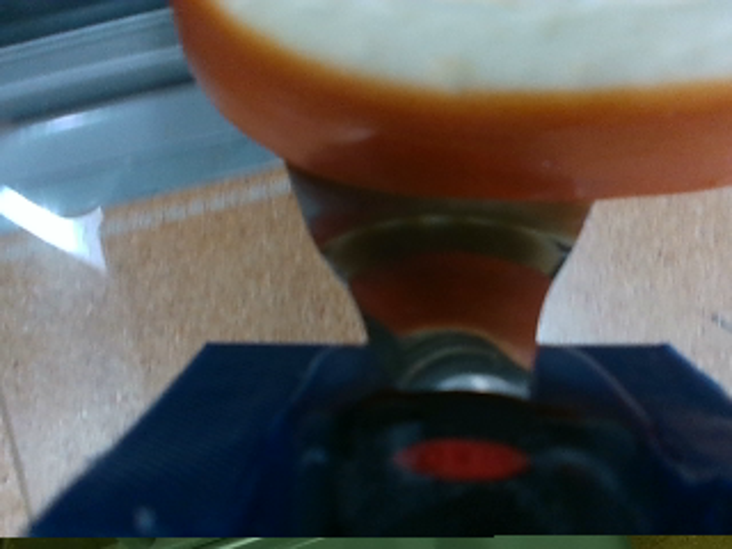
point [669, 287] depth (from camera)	9.8 in
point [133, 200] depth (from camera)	7.0 in
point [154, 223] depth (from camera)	9.5 in
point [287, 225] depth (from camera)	9.6 in
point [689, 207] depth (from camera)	9.9 in
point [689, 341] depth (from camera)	9.7 in
